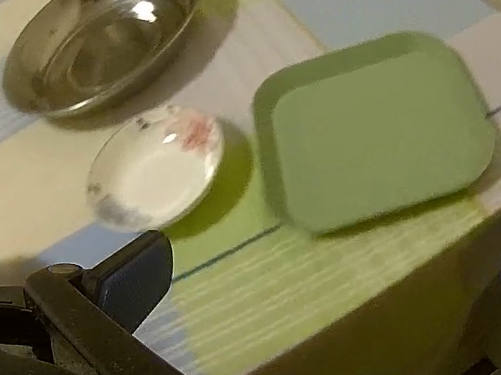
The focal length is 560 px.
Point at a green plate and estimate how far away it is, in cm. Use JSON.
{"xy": [375, 131], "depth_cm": 36.3}
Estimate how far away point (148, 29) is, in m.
0.502
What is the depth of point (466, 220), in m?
0.307
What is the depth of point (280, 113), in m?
0.390
